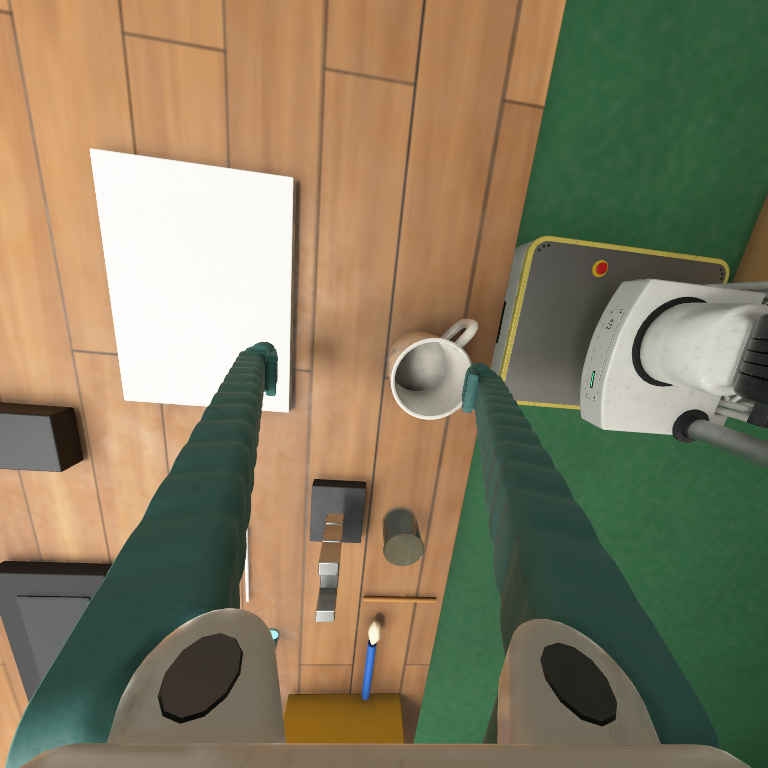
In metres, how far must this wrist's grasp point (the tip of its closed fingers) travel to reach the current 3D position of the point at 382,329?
0.103

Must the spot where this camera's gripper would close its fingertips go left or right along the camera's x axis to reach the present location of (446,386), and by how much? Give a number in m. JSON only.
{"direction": "right", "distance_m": 0.092}

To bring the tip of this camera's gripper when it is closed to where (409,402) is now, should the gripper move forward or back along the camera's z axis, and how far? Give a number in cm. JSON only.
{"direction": "forward", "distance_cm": 4.2}

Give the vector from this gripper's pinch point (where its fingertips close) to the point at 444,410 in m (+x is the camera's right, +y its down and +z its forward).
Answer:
(0.080, 0.040, 0.022)

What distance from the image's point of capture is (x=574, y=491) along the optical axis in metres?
1.410

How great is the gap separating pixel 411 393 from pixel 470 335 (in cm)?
11.8

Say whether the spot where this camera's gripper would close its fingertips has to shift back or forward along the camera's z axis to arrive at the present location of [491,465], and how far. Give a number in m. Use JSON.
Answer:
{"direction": "back", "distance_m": 0.169}

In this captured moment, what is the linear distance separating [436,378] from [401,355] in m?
0.119

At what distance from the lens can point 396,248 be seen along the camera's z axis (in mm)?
358

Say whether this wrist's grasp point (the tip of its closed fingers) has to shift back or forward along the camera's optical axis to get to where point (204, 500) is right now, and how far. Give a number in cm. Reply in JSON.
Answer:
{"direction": "back", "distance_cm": 22.7}

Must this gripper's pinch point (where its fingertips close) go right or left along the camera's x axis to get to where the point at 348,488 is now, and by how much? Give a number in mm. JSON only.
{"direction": "left", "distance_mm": 41}

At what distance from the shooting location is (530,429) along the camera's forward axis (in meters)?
0.152

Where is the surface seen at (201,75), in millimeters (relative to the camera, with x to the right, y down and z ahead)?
(-191, -324, 301)

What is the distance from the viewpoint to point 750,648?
5.958 feet

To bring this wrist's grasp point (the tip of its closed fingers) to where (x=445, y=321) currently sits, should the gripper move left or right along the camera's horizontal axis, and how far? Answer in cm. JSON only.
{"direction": "right", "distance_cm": 9.4}

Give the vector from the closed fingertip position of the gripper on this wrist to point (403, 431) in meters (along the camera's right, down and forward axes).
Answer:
(0.041, 0.080, 0.122)

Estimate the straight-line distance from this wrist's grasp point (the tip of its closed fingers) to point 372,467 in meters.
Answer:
0.193

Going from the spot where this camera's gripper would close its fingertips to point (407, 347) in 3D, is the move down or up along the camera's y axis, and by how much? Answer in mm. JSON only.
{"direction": "up", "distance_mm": 28}

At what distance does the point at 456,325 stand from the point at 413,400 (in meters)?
0.107

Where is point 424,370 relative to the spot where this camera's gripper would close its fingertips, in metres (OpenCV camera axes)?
(0.068, -0.009, 0.093)
